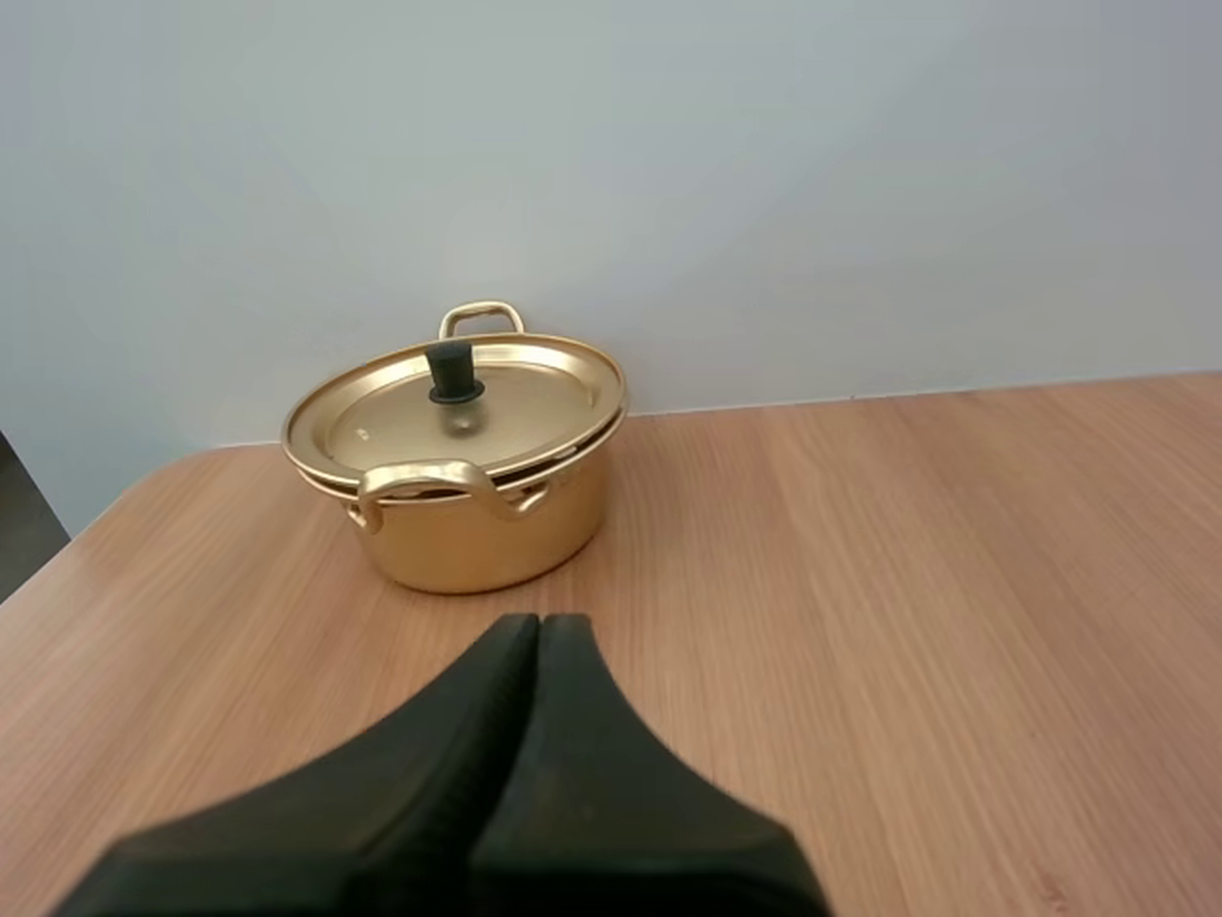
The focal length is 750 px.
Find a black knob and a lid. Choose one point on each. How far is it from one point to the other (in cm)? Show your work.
Black knob: pixel (451, 363), depth ≈ 35.7 cm
Lid: pixel (499, 402), depth ≈ 37.1 cm
Difference across the image ≈ 2.7 cm
Depth difference = 37.1 - 35.7 = 1.4 cm
Straight-line distance = √(difference across the image² + depth difference²) = √(2.7² + 1.4²) = 3.0 cm
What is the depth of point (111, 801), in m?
0.28
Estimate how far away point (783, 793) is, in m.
0.25
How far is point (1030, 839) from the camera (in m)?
0.23
